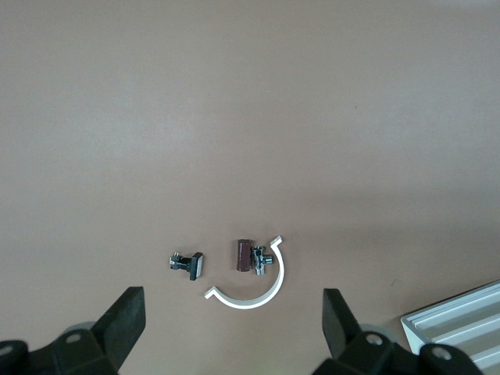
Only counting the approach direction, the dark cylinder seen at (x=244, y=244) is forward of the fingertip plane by 44 centimetres.
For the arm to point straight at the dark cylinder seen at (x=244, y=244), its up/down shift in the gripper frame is 8 centimetres down.
